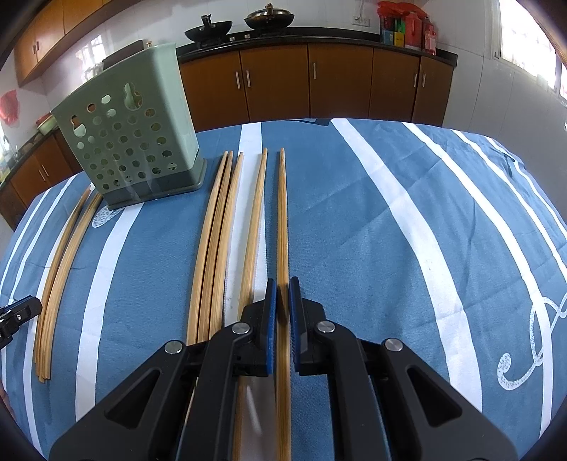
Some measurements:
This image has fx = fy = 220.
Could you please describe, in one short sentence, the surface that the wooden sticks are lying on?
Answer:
The sticks are lying on a blue cloth with white stripes.
If I'm looking through this camera, how far away is the single chopstick at pixel (282,220) (cm)?
Answer:
roughly 16.3 cm
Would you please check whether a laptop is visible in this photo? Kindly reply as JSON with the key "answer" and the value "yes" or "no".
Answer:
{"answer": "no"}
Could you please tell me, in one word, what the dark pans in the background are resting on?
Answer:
Countertop
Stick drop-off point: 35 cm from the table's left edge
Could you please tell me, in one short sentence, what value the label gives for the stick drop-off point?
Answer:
The label gives a value of 35 cm.
Which of point (424,275) and point (137,349) is at the greater distance from the camera?
Answer:
point (424,275)
